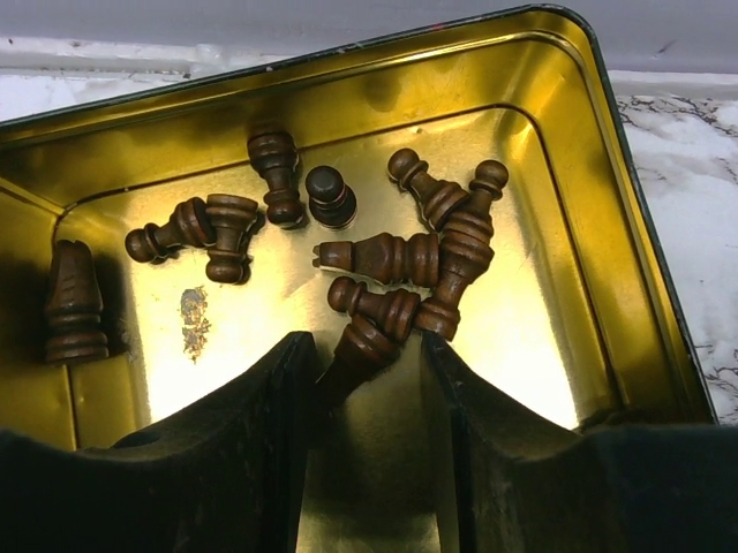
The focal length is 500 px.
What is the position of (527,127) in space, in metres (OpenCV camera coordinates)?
(0.054, -0.051, 0.170)

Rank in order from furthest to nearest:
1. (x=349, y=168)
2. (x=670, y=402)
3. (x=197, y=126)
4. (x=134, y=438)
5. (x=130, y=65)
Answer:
(x=130, y=65) > (x=349, y=168) > (x=197, y=126) > (x=670, y=402) > (x=134, y=438)

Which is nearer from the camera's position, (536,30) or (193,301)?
(536,30)

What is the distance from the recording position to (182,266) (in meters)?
0.169

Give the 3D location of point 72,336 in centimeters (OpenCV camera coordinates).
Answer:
(-8.8, 1.8, 15.1)

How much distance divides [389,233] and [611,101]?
0.077 meters

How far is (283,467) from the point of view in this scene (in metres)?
0.102

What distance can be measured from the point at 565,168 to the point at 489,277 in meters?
0.042

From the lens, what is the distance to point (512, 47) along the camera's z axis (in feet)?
0.449

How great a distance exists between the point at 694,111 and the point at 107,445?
0.749ft

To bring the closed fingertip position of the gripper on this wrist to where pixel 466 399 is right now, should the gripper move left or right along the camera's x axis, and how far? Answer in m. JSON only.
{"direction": "right", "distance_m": 0.019}

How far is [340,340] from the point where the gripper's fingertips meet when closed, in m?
0.010

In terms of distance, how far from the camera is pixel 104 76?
19.1 centimetres

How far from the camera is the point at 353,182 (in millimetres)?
171

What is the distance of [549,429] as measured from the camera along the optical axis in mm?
76

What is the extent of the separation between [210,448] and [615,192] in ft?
0.363

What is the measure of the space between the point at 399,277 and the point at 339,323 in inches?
1.06

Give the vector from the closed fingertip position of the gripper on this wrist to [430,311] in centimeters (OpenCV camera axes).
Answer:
(1.9, -1.0, 0.0)

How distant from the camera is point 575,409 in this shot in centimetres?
15.5

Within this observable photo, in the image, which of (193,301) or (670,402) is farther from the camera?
(193,301)

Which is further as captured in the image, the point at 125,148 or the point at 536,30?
the point at 125,148

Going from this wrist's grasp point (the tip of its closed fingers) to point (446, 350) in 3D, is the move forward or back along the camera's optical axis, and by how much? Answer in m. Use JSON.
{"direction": "back", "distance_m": 0.027}

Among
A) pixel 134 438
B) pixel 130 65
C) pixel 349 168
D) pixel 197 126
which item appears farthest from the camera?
pixel 130 65

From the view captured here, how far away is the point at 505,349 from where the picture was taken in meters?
0.160

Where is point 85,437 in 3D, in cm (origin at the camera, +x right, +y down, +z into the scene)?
(-8.9, 5.1, 15.9)

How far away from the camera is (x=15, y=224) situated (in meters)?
0.150

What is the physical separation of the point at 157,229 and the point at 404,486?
0.112 m
